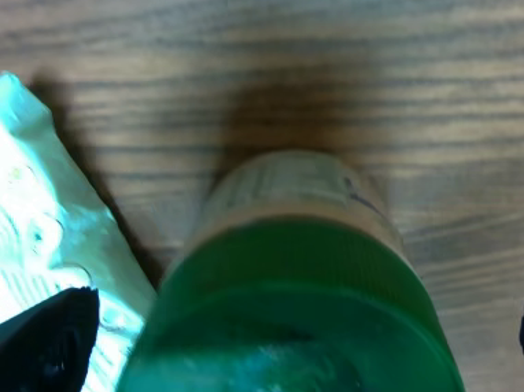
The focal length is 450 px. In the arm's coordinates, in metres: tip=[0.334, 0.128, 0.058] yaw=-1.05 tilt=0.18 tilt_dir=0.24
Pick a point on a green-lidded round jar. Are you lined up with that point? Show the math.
Green-lidded round jar: pixel (292, 317)
Where the gripper would land: (303, 202)
Error right in the image ≈ -0.004 m
Error up in the image ≈ 0.016 m, ignoring height (the point only appears below the landing spot because of the viewpoint)
Image right, in the arm's axes = (cos(yaw), sin(yaw)) = (cos(-1.05), sin(-1.05)) = (0.498, -0.867)
Image up, in the arm's axes = (-sin(yaw), cos(yaw)) = (0.867, 0.498)
Move = error right * image right + error up * image up = -0.004 * (0.498, -0.867) + 0.016 * (0.867, 0.498) = (0.012, 0.011) m
Goal = tip + move = (0.334, 0.128) + (0.012, 0.011) = (0.346, 0.139) m
Distance to move = sqrt(0.012^2 + 0.011^2) = 0.016 m
Lined up (within 0.02 m)? 0.016 < 0.02, so yes
